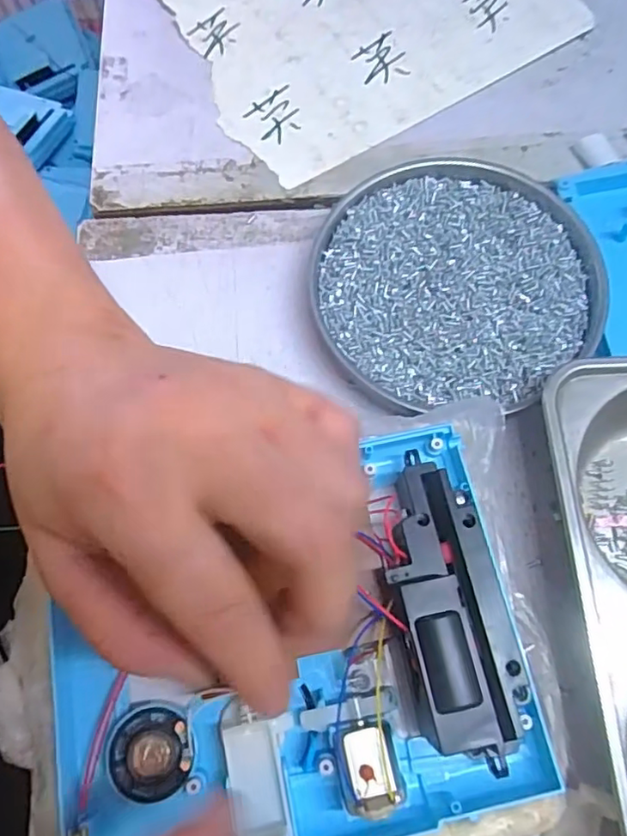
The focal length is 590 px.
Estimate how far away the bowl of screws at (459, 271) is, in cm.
28.6
